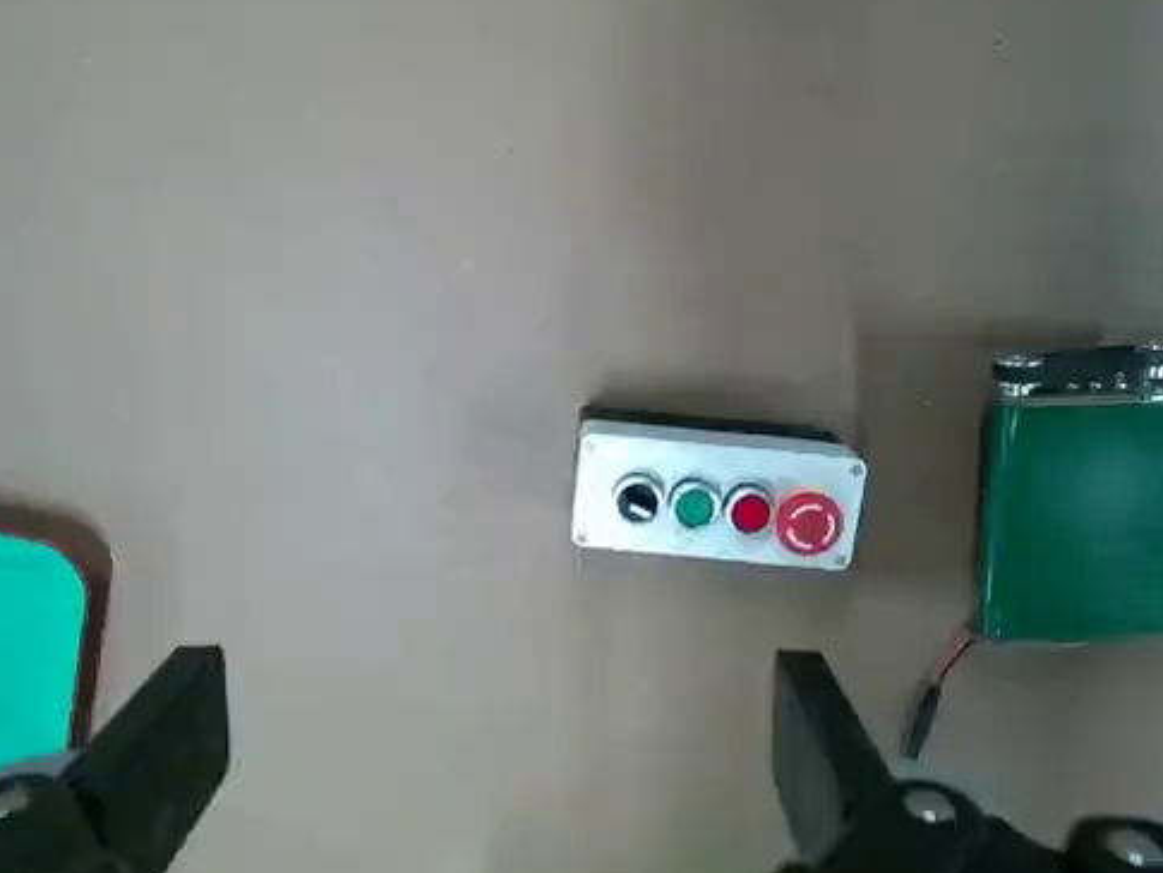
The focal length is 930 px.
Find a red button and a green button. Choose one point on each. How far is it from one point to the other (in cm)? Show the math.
Red button: pixel (809, 519), depth ~ 53.6 cm
Green button: pixel (691, 500), depth ~ 54.4 cm
Gap in the image plane ~ 6.8 cm
Depth gap = 54.4 - 53.6 = 0.8 cm
Straight-line distance = sqrt(gap in the image plane**2 + depth gap**2) = sqrt(6.8**2 + 0.8**2) = 6.8 cm
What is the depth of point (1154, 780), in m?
0.671
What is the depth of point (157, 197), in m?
0.581
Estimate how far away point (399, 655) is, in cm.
64.4
